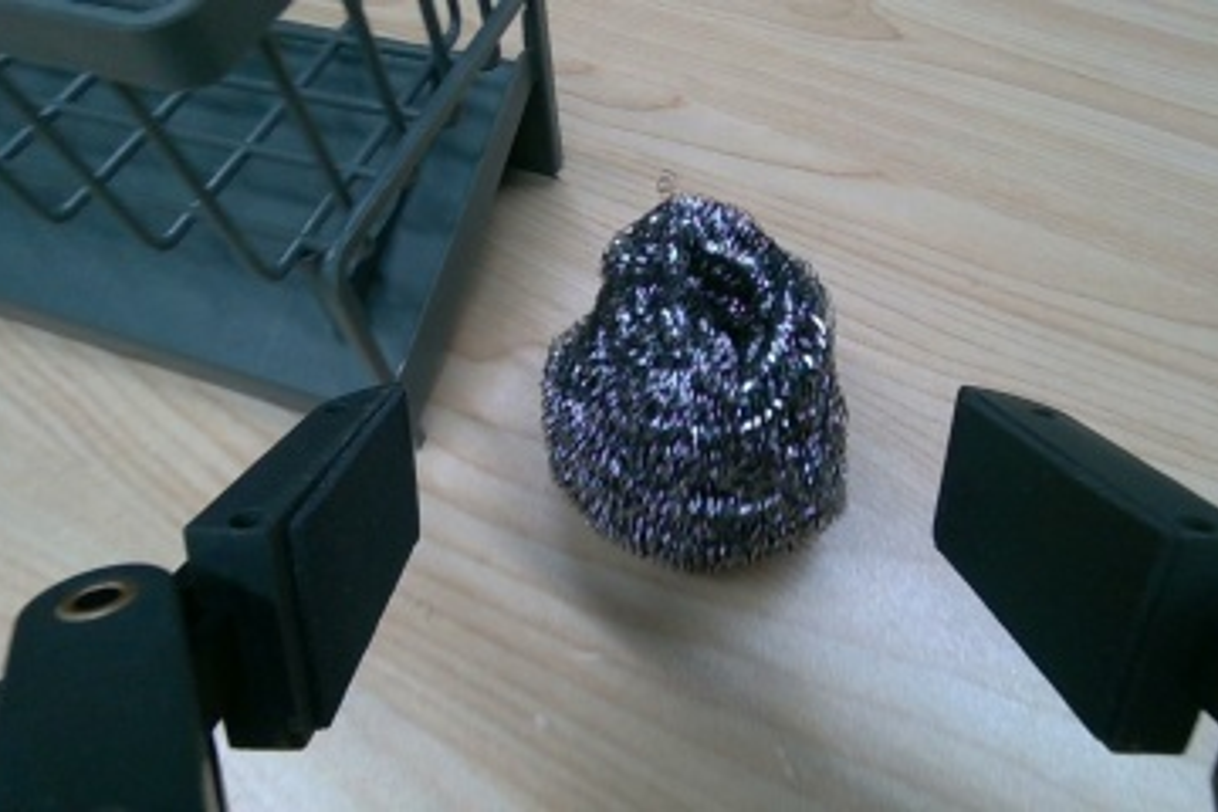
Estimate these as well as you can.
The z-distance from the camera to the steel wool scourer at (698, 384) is 12.6 cm.
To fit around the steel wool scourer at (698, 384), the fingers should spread 5.5 cm.
